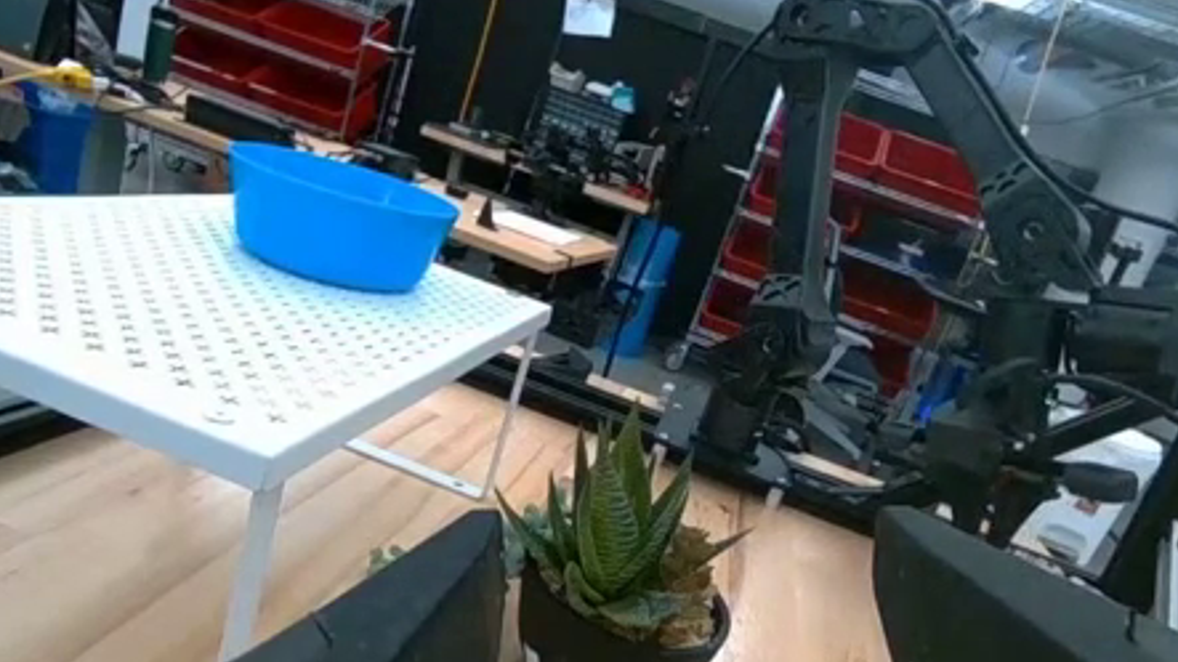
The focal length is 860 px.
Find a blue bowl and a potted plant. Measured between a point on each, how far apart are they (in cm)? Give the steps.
Blue bowl: pixel (336, 221), depth ≈ 41.1 cm
Potted plant: pixel (620, 604), depth ≈ 36.1 cm
Gap across the image ≈ 21.9 cm
Depth gap = 41.1 - 36.1 = 5.0 cm
Straight-line distance = sqrt(gap across the image^2 + depth gap^2) = sqrt(21.9^2 + 5.0^2) = 22.5 cm
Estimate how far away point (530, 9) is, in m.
3.42
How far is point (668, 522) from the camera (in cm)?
36.7
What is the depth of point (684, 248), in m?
3.74
